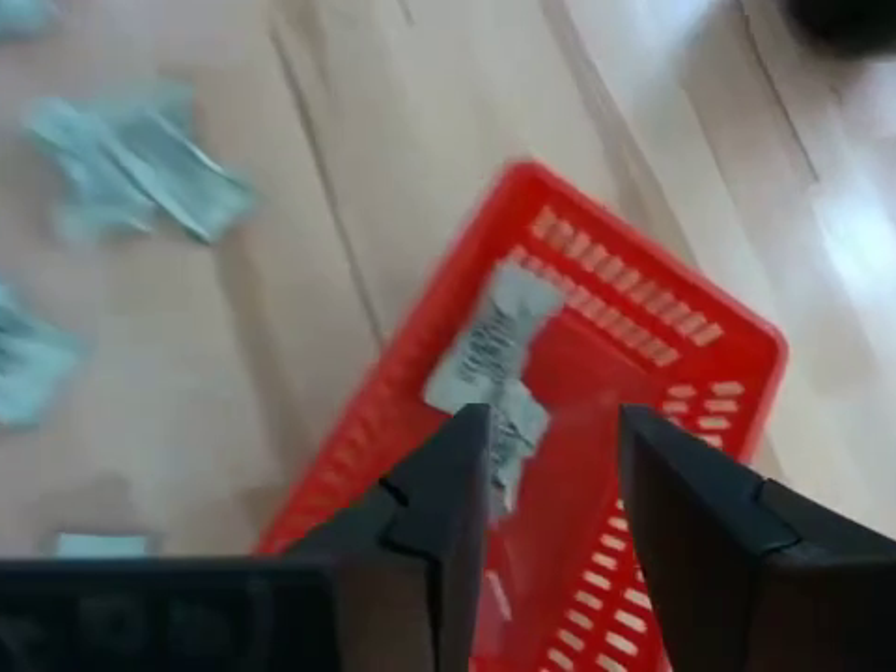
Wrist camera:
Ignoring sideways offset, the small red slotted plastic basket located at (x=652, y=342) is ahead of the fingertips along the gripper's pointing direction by 0.121 metres.
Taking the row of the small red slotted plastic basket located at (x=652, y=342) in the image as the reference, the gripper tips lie below it.
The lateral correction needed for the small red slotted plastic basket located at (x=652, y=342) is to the right.
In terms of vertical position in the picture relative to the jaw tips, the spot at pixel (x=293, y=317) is further up.
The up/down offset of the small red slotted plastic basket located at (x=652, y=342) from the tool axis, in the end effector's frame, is 0.030 metres down.
